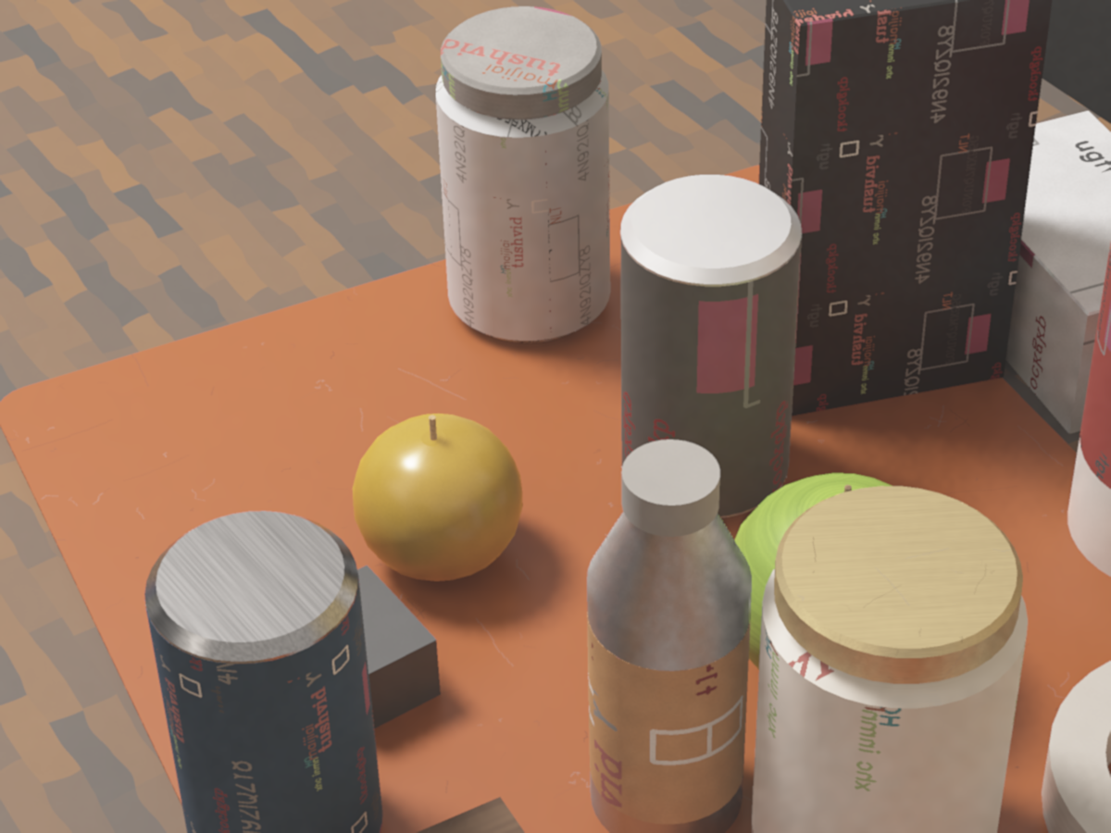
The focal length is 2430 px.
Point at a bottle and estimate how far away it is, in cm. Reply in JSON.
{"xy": [667, 651], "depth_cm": 75.5}
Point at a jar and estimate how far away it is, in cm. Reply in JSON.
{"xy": [888, 668], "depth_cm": 71.4}
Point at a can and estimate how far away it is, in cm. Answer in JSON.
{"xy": [266, 677], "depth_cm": 73.3}
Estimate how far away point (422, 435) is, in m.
0.895
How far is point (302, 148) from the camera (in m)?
1.146
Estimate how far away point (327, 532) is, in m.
0.764
